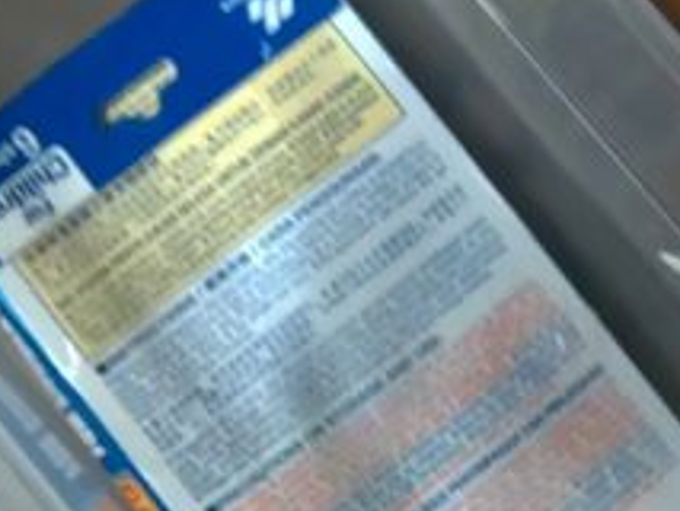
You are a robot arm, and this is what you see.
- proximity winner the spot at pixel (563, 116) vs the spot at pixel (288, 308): the spot at pixel (288, 308)
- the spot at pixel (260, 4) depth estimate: 9.1 inches
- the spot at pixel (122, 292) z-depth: 8.9 inches
